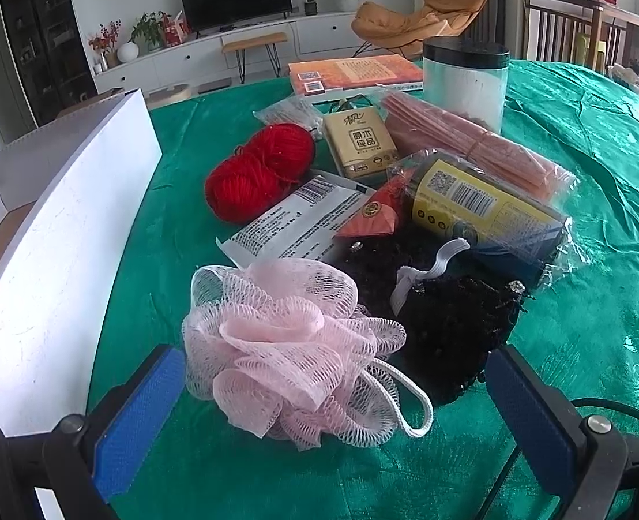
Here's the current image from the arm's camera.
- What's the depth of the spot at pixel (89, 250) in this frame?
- 9.2 in
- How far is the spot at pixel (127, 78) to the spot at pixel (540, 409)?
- 125.6 in
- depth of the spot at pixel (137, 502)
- 5.6 in
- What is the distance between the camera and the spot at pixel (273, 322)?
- 5.4 in
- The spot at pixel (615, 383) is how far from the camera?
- 5.8 in
